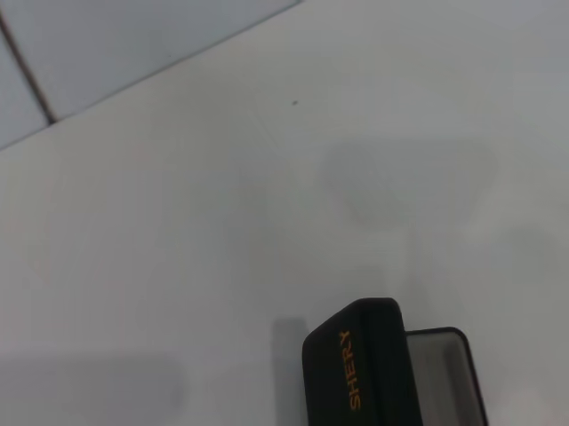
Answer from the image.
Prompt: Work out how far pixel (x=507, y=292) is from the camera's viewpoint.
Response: Roughly 11.7 inches from the viewpoint.

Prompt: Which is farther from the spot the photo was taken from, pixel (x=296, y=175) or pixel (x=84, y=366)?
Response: Pixel (x=296, y=175).

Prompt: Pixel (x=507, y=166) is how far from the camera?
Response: Roughly 13.2 inches from the viewpoint.

